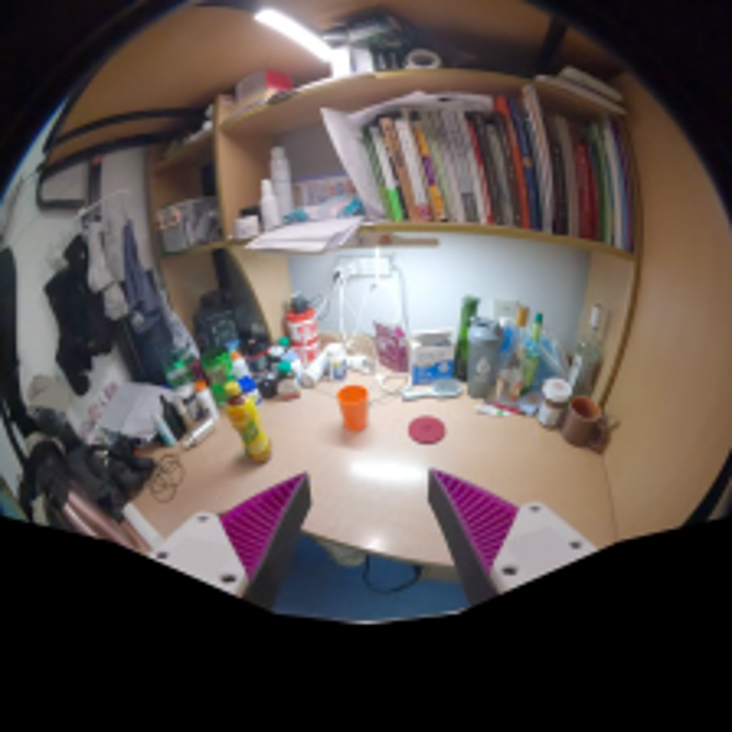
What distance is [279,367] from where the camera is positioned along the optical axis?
78.9cm

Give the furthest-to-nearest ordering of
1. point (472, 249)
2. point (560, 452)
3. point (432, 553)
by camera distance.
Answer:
point (472, 249), point (560, 452), point (432, 553)

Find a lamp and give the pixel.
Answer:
(302, 31)

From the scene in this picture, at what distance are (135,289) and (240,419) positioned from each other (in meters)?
0.552

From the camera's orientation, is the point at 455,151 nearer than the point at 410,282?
Yes

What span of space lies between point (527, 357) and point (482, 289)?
26.7 centimetres

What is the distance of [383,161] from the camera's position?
19.34 inches

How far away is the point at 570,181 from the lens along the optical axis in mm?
361

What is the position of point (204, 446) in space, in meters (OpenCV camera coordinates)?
(-0.450, 0.225, 0.670)

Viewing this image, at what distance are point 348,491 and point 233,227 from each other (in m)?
0.716

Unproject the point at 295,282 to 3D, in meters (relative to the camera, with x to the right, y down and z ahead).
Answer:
(-0.271, -0.308, 1.023)

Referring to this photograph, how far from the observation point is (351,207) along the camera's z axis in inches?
22.39

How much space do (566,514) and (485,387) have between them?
0.420 metres

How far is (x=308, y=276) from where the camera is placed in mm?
988

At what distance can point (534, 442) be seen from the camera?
0.608 m

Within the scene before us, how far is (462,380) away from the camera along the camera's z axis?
2.753 feet

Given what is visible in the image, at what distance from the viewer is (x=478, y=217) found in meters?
0.499
